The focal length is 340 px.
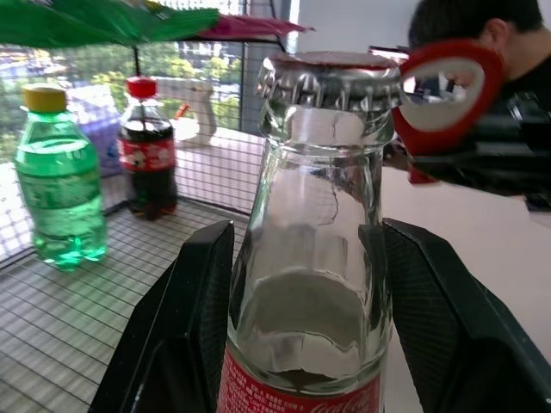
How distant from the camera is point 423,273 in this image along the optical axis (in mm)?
71

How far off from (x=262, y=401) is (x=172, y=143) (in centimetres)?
32.5

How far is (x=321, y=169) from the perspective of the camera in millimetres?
83

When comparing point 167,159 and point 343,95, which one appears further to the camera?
point 167,159

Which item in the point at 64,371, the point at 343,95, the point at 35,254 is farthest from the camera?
the point at 35,254

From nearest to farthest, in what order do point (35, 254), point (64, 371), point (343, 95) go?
point (343, 95), point (64, 371), point (35, 254)

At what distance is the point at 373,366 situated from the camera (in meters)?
0.09

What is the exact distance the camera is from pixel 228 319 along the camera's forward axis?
91 mm

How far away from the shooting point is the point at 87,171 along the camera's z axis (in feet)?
0.93

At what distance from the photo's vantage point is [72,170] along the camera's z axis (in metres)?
0.27

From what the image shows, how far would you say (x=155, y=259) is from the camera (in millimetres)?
337

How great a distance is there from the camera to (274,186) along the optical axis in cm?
8.8

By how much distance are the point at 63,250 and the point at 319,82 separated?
30.8 cm

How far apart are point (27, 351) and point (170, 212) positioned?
20.2cm

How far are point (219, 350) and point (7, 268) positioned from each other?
0.33 meters

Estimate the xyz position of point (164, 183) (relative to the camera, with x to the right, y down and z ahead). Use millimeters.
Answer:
(-126, -26, 377)

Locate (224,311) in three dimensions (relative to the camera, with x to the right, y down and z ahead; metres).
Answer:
(-0.014, 0.026, 0.085)

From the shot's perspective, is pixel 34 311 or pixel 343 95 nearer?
pixel 343 95

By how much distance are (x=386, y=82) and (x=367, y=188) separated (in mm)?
25

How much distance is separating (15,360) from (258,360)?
9.33 inches

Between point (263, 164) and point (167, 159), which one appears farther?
point (167, 159)

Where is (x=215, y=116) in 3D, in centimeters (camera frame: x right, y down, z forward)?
(-11.6, -16.8, 62.8)

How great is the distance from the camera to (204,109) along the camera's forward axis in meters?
0.60
